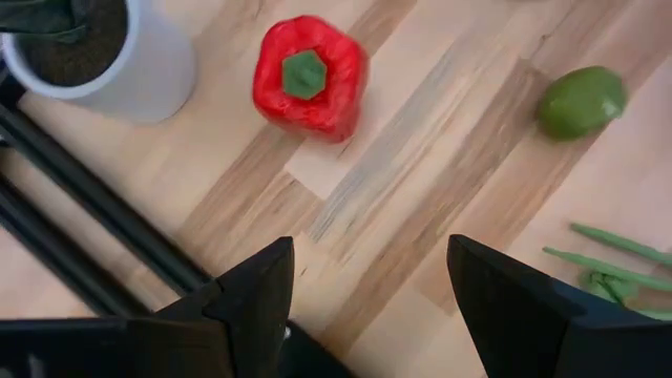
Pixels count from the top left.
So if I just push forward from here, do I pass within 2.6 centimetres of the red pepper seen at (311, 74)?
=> Nope
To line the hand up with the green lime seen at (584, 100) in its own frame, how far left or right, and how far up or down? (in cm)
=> 15.0 centimetres to the right, 3.7 centimetres up
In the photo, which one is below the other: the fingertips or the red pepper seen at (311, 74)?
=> The fingertips
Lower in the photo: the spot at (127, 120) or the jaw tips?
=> The jaw tips
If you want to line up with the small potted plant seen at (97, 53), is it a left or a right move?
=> Left
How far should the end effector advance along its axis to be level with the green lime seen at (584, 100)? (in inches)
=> 5.2 inches
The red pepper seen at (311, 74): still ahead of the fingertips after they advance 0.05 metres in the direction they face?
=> Yep
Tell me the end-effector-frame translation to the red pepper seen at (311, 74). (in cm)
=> 2.7 centimetres to the left, 5.3 centimetres up, 11.0 centimetres forward
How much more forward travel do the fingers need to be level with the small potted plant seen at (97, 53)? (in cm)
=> 13.7 centimetres
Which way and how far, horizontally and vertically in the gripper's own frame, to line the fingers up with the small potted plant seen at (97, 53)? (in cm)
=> 16.7 centimetres to the left, 6.6 centimetres up
